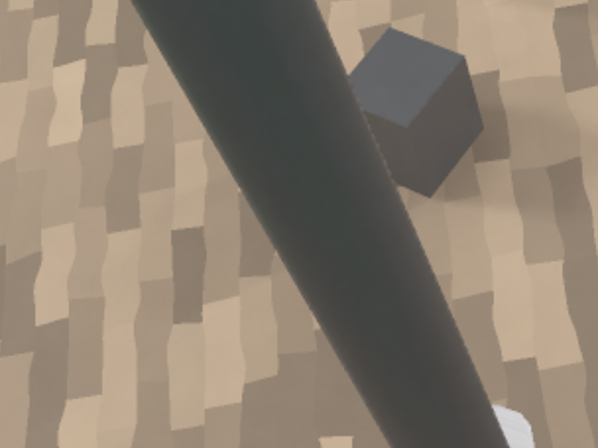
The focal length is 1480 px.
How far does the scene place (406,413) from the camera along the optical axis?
514mm

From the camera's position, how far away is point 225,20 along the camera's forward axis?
0.361 metres

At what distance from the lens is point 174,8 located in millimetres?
358

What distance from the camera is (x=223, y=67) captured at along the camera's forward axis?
1.225ft

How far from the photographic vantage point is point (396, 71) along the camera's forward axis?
0.813 meters
